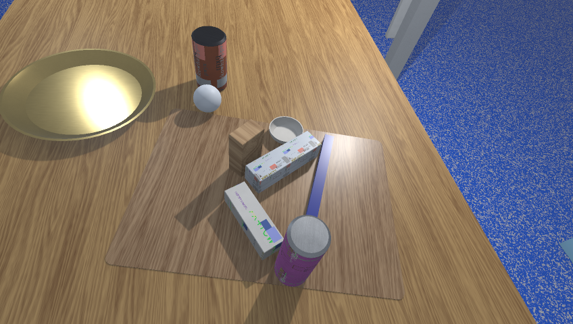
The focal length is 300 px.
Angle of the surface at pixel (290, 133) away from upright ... 90 deg
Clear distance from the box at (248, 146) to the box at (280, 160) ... 0.5 centimetres
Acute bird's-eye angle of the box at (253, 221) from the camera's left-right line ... 55 deg
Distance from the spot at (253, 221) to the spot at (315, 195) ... 12.3 centimetres
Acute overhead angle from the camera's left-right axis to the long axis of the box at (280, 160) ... 40 deg
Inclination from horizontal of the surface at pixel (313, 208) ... 0 deg
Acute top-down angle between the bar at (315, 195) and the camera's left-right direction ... 76 deg
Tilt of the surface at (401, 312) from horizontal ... 0 deg
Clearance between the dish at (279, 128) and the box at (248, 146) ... 5.2 centimetres
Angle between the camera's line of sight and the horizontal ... 53 deg
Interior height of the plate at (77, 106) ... 1.9 centimetres
